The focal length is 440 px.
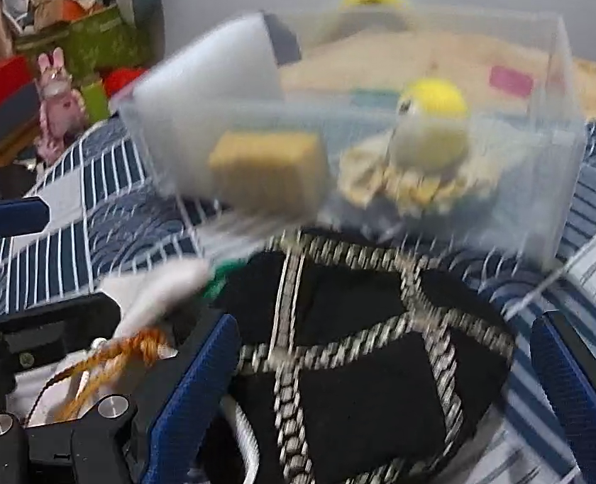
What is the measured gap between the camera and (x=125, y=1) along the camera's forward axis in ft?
4.670

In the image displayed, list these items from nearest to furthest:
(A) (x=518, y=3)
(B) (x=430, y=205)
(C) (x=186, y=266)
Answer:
(C) (x=186, y=266), (B) (x=430, y=205), (A) (x=518, y=3)

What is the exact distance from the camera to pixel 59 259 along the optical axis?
26.4 centimetres

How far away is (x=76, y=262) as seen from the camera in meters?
0.260

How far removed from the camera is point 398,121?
6.39 inches

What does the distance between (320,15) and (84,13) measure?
1439 millimetres

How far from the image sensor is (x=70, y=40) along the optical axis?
1302mm

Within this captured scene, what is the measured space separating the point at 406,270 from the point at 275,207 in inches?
3.92

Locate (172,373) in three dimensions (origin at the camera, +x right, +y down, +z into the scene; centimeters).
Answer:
(-2.8, 2.8, 8.9)

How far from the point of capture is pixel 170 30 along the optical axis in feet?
5.467

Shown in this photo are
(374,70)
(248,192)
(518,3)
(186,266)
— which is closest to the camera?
(186,266)

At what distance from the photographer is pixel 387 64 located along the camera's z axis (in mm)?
300

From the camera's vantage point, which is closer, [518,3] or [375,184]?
[375,184]

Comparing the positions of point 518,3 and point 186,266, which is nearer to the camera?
point 186,266

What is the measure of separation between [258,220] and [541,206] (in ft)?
0.490

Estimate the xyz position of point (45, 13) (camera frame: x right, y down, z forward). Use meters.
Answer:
(-0.960, -0.774, 1.242)

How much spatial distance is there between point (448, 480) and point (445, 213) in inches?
4.55

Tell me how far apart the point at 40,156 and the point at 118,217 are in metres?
0.871

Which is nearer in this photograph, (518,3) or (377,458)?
(377,458)

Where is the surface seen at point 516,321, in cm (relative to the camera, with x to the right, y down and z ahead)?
(9.2, 3.6, 17.0)

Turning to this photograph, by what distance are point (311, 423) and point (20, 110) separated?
125.9cm

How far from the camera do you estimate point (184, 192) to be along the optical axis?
0.271 m

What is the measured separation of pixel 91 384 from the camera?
11.5cm
